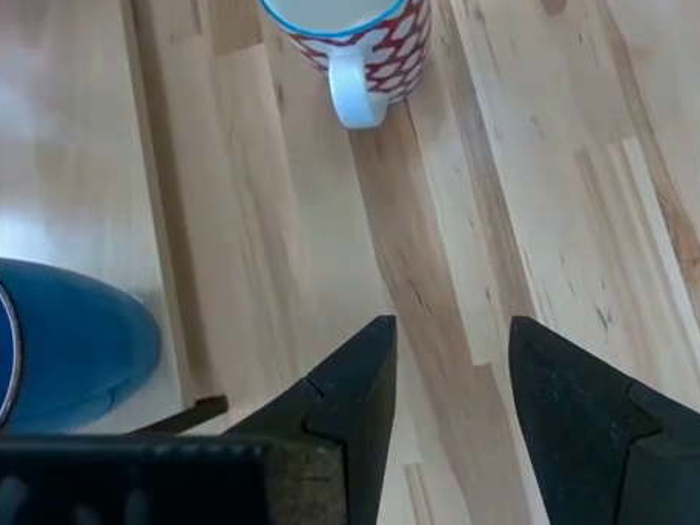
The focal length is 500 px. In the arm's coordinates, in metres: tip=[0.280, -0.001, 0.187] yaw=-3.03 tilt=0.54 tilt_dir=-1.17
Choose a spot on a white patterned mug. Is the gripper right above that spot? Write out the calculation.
White patterned mug: at (352, 16)
Spot straight below the gripper: (488, 338)
Gap right in the picture ≈ -0.054 m
Gap up in the picture ≈ 0.145 m
Picture right, in the arm's axes = (cos(yaw), sin(yaw)) = (cos(-3.03), sin(-3.03)) = (-0.994, -0.111)
Picture up, in the arm's axes = (-sin(yaw), cos(yaw)) = (0.111, -0.994)
Move = gap right × picture right + gap up × picture up = -0.054 × (-0.994, -0.111) + 0.145 × (0.111, -0.994) = (0.070, -0.138) m
Target = tip + move = (0.280, -0.001) + (0.070, -0.138) = (0.350, -0.139) m
Length of the move = √(0.070² + (-0.138)²) = 0.155 m
Lined up (within 0.02 m)? 0.155 ≥ 0.02, so no
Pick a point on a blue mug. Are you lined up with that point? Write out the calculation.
Blue mug: at (40, 340)
Spot straight below the gripper: (488, 338)
Gap right in the picture ≈ -0.167 m
Gap up in the picture ≈ 0.000 m
Picture right, in the arm's axes = (cos(yaw), sin(yaw)) = (cos(-3.03), sin(-3.03)) = (-0.994, -0.111)
Picture up, in the arm's axes = (-sin(yaw), cos(yaw)) = (0.111, -0.994)
Move = gap right × picture right + gap up × picture up = -0.167 × (-0.994, -0.111) + 0.000 × (0.111, -0.994) = (0.166, 0.019) m
Target = tip + move = (0.280, -0.001) + (0.166, 0.019) = (0.446, 0.018) m
Length of the move = √(0.166² + 0.019²) = 0.167 m
Lined up (within 0.02 m)? 0.167 ≥ 0.02, so no
